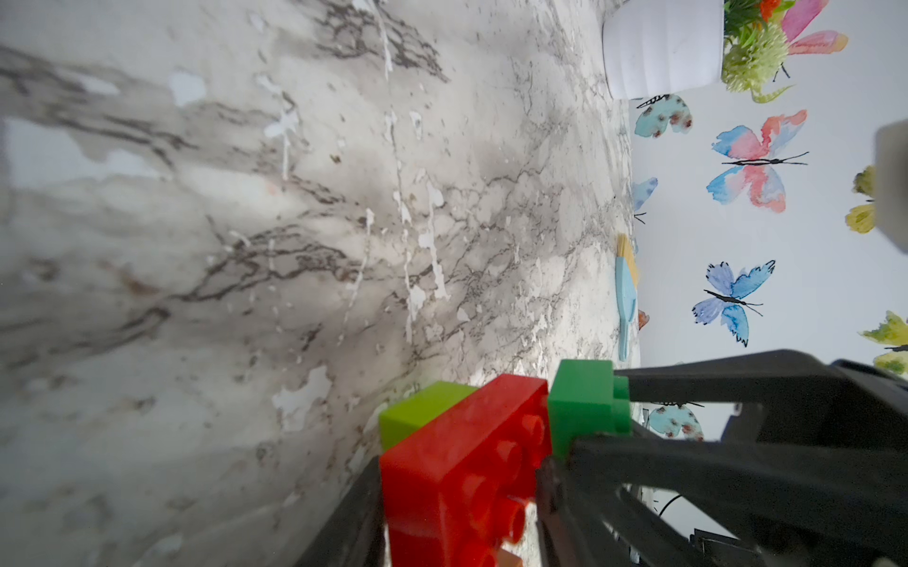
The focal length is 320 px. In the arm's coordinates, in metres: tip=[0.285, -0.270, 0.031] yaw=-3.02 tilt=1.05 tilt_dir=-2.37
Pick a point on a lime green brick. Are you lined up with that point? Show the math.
Lime green brick: at (436, 398)
Going straight down, the gripper lands at: (457, 469)
Offset right in the picture ≈ 0.000 m
Offset up in the picture ≈ 0.018 m
Picture right, in the arm's axes = (cos(yaw), sin(yaw)) = (cos(-3.02), sin(-3.02)) = (-0.993, -0.121)
Picture up, in the arm's axes = (-sin(yaw), cos(yaw)) = (0.121, -0.993)
Move = offset right × picture right + offset up × picture up = 0.000 × (-0.993, -0.121) + 0.018 × (0.121, -0.993) = (0.002, -0.018) m
Target = tip + move = (0.285, -0.270) + (0.002, -0.018) = (0.287, -0.288) m
Distance to move = √(0.002² + (-0.018)²) = 0.018 m
Lined up (within 0.02 m)? 0.018 < 0.02, so yes
